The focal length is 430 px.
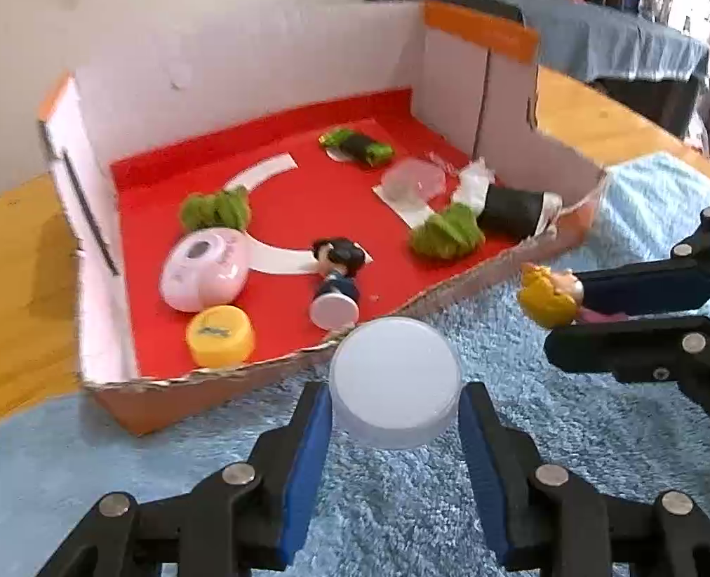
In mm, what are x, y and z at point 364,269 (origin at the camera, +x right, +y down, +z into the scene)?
(5, -10, 243)

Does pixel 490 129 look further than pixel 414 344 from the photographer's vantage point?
Yes

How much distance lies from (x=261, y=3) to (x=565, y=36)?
2.827ft

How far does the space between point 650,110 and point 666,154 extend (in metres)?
1.343

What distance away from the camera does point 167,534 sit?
0.066 metres

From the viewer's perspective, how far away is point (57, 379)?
0.198 metres

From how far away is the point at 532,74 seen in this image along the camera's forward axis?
237 millimetres

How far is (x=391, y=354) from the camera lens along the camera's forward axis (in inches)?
5.00

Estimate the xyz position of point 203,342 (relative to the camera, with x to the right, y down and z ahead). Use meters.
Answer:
(-0.067, 0.024, 0.182)

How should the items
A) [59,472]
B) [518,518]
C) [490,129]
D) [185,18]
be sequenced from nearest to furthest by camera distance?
1. [518,518]
2. [59,472]
3. [490,129]
4. [185,18]

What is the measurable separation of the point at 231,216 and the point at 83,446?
0.496ft

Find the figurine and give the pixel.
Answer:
(548,293)

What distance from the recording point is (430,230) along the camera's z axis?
23.5 centimetres

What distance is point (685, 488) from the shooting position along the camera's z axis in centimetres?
13.9

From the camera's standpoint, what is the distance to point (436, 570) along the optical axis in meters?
0.135

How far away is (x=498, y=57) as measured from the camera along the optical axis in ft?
0.836

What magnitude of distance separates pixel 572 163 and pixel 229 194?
0.213 metres

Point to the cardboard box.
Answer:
(226,388)

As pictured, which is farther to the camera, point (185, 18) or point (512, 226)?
point (185, 18)

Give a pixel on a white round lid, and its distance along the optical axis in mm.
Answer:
(396,385), 122 mm
